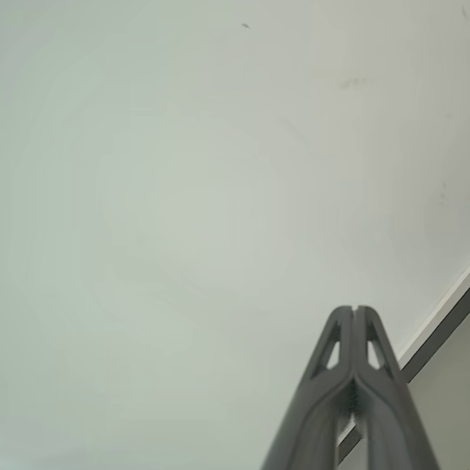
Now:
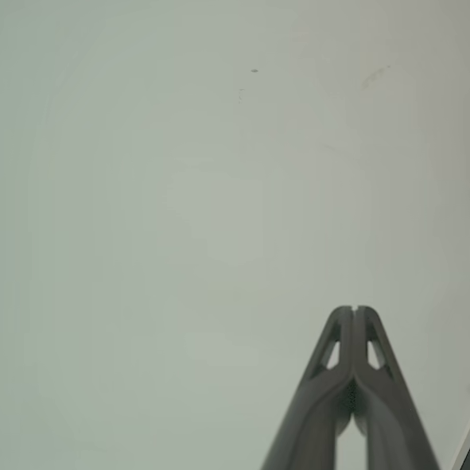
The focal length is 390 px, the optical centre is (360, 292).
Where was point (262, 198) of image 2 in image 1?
[207, 150]
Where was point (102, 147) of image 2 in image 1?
[48, 28]
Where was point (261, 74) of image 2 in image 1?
[250, 29]
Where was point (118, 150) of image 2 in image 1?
[66, 39]
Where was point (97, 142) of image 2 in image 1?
[44, 21]
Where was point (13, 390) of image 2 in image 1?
out of view
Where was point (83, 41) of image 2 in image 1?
out of view
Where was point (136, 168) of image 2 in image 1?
[78, 66]
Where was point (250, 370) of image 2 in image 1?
[132, 322]
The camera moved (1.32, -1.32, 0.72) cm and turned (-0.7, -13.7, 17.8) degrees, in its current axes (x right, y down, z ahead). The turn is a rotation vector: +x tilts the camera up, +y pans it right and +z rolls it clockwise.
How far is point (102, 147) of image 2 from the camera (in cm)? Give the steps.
Match in image 1: (48, 28)
Lens distortion: too large to triangulate
Depth by eye ≈ 56.4 cm
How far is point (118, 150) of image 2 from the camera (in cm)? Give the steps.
Match in image 1: (66, 39)
Lens distortion: too large to triangulate
Depth by eye ≈ 56.9 cm
